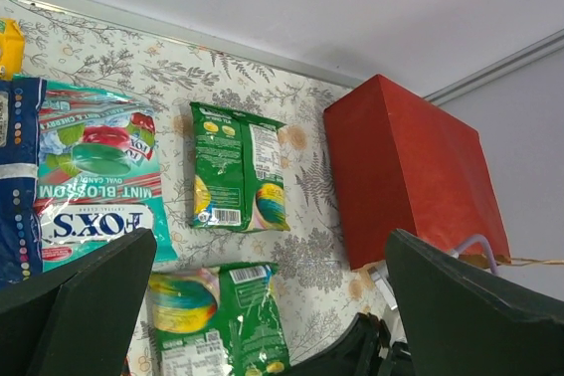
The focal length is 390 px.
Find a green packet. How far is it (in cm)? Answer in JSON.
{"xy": [221, 344], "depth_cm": 36.2}
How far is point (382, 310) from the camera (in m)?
0.59
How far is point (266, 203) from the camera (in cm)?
46.8
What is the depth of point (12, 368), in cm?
7.0
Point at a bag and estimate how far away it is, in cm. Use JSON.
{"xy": [99, 173], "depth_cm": 34.7}
